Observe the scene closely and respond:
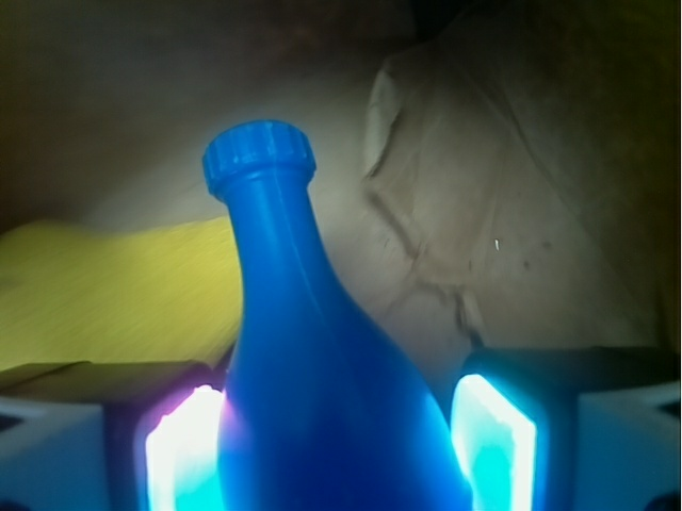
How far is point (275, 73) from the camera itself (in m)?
0.099

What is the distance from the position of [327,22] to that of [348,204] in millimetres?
51

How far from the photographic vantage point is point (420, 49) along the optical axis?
10.1cm

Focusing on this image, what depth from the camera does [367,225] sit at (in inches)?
4.06

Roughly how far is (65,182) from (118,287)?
3.3 cm

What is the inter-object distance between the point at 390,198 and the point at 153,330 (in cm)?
7.4

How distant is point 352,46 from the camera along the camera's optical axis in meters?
0.099

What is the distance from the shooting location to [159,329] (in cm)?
8.8

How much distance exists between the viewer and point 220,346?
0.090m

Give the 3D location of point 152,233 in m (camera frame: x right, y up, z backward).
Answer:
(-0.047, 0.007, -0.096)

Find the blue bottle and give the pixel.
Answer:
(305, 351)

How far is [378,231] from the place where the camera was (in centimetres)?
10.3

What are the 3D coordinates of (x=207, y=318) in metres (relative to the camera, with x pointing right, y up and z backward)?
(-0.030, -0.015, -0.091)

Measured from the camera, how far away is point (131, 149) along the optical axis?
93mm
